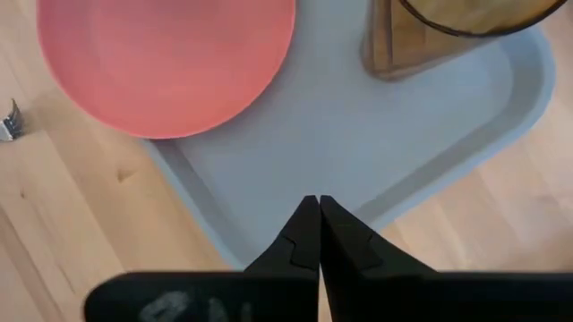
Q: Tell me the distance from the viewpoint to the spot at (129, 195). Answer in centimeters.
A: approx. 32 centimeters
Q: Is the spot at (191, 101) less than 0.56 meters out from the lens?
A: yes
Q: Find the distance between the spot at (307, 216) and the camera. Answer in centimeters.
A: approx. 8 centimeters
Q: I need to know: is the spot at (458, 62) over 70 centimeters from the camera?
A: no
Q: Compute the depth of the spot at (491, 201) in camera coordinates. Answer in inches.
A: approx. 11 inches
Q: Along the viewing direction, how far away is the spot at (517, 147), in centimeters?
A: approx. 28 centimeters
